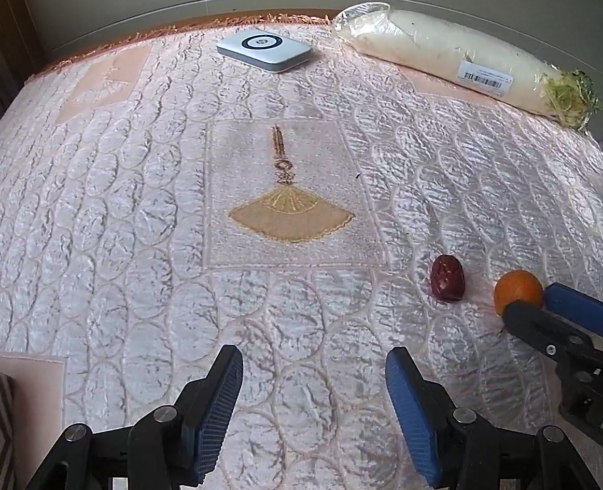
In this picture, how far from the camera is the wrapped white radish at pixel (462,61)? Tell me briefly. The depth is 25.6 cm.
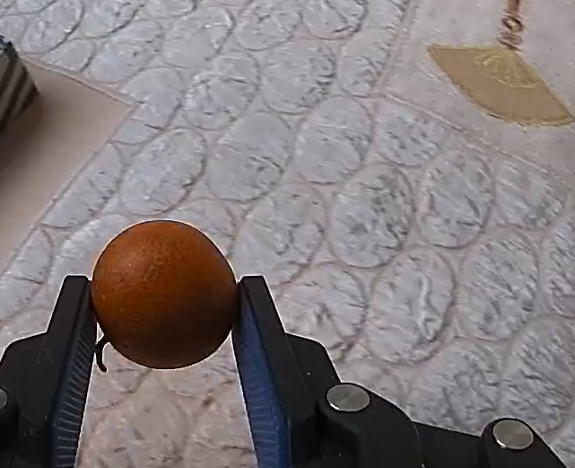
In this picture, how far from the camera is pixel (500,261)? Tell me briefly. The depth is 20.2 cm.
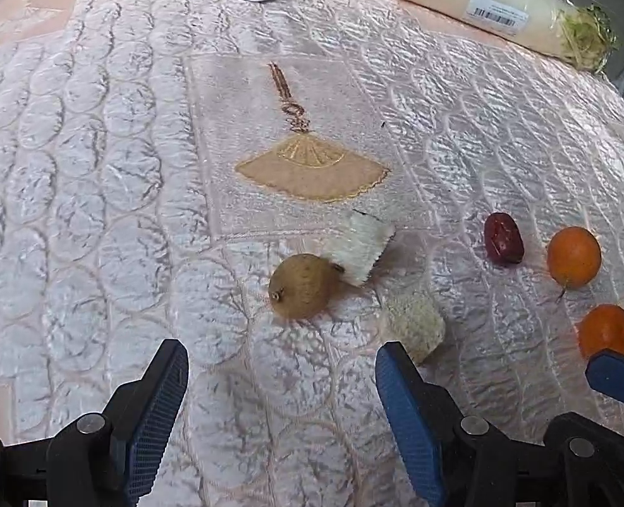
In this picture, how far from the camera is the dark red date at pixel (504,238)? Tell me briefly. The depth is 17.5 cm.
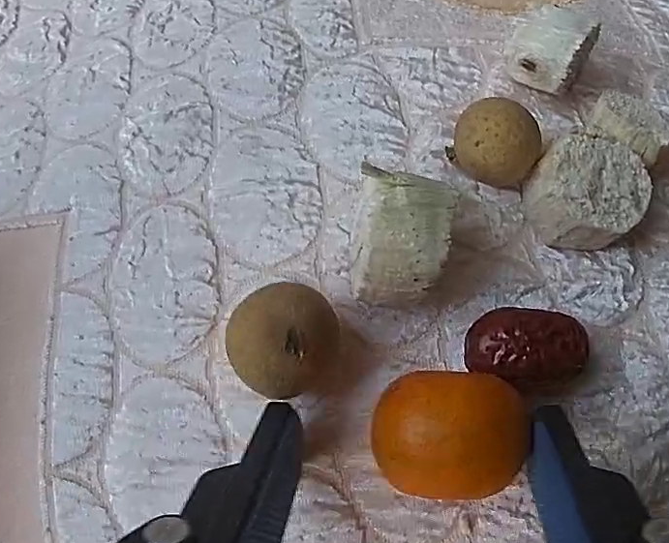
In this picture, how far from the camera is the longan at pixel (282,341)? Tell me briefly. The depth is 12.0 cm.
